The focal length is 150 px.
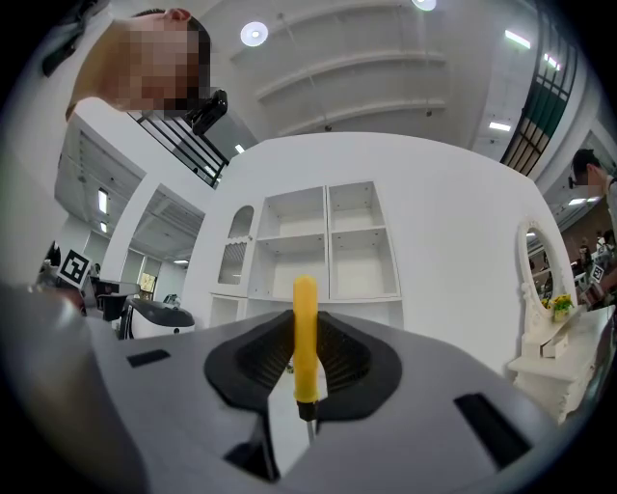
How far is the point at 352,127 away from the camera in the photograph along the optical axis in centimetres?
369.7

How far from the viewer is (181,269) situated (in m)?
4.851

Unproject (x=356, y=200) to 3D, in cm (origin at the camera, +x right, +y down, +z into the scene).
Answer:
(31.1, -27.8, 89.8)

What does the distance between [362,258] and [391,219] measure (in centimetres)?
31.8

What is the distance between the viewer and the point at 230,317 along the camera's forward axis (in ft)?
2.733

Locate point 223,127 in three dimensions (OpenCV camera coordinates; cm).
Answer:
(-241.6, -326.7, 312.6)

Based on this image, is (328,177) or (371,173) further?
(328,177)

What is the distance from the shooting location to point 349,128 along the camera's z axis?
3724 millimetres

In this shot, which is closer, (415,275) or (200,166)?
(415,275)

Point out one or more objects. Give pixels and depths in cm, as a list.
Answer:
- screwdriver (304, 318): 10.3 cm

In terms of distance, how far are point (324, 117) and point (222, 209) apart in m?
4.262

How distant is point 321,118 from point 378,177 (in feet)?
14.072

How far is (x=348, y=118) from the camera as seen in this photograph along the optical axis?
3.559m

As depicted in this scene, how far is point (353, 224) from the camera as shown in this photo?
0.941 metres

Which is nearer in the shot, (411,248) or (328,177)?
(411,248)

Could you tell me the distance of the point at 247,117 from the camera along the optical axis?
2.862 meters

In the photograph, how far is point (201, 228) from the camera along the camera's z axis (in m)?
1.734

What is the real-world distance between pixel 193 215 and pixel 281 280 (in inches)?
90.65
